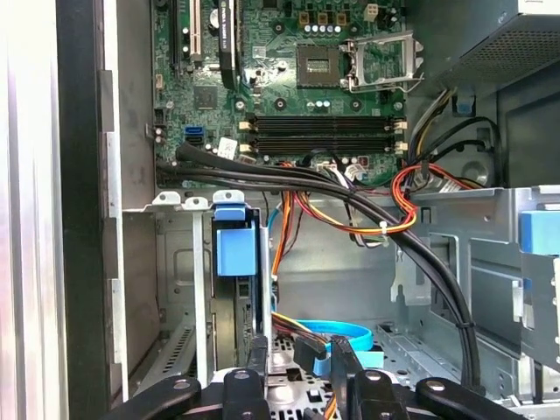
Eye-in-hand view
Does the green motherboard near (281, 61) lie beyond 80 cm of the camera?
Nope

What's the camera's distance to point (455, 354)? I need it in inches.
11 in

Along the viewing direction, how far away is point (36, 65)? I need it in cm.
33 cm

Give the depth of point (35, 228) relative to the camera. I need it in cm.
33 cm

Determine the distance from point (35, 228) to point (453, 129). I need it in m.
0.42 m

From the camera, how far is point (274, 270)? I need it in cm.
28 cm

